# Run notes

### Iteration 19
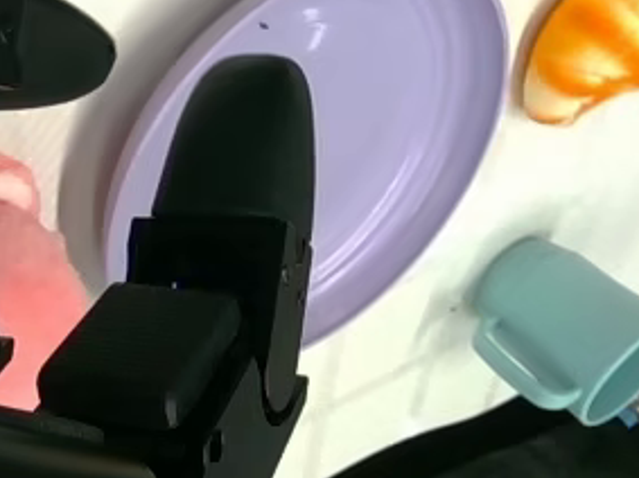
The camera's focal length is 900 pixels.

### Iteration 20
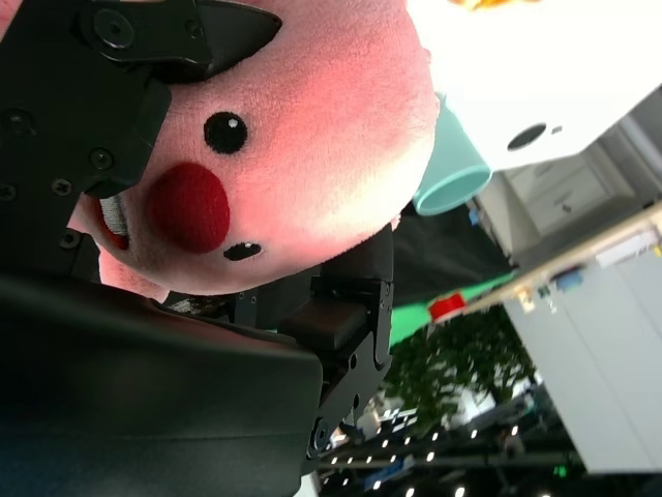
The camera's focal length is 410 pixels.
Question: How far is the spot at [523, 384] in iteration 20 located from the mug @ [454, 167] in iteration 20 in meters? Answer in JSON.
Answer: {"value_m": 4.534}

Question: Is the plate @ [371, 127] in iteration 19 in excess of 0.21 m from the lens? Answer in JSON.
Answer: {"value": true}

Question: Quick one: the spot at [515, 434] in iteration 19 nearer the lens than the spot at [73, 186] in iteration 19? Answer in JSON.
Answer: {"value": false}

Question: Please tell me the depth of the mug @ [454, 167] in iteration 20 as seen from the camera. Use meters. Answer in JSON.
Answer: {"value_m": 0.358}

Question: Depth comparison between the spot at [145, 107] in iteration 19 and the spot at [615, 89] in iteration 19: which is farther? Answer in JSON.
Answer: {"value": "spot at [615, 89] in iteration 19"}

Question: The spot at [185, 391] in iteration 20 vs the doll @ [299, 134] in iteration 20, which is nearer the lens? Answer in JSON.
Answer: {"value": "spot at [185, 391] in iteration 20"}

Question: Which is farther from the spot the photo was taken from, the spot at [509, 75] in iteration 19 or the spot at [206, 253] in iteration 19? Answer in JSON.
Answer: {"value": "spot at [509, 75] in iteration 19"}

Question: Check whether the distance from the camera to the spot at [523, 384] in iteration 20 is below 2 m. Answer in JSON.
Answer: {"value": false}

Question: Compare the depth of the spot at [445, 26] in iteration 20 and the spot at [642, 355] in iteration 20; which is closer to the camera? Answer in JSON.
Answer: {"value": "spot at [445, 26] in iteration 20"}

